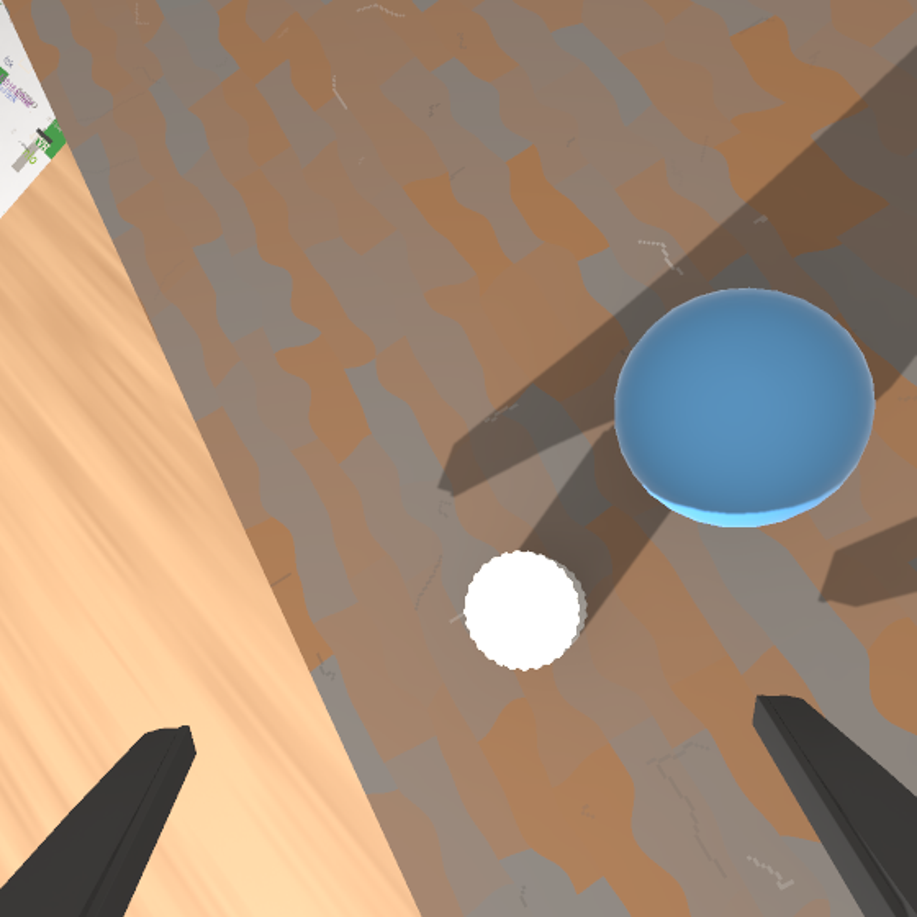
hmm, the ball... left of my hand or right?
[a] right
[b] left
[a]
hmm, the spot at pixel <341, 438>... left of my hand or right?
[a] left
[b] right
[a]
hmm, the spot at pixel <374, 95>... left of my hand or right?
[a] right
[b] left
[b]
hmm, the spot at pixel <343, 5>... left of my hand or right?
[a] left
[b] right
[a]
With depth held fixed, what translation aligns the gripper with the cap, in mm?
right by 10mm, up by 14mm
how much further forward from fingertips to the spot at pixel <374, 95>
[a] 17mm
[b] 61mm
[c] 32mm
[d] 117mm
[d]
